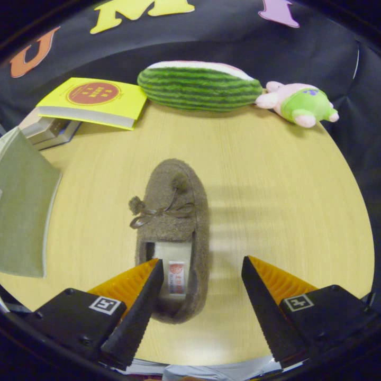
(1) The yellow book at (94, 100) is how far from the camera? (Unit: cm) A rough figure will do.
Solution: 29 centimeters
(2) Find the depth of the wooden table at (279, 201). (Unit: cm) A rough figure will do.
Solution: 26 centimeters
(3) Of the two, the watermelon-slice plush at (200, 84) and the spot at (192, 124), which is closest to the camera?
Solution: the watermelon-slice plush at (200, 84)
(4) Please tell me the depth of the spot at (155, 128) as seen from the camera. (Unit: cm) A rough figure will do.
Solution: 36 centimeters
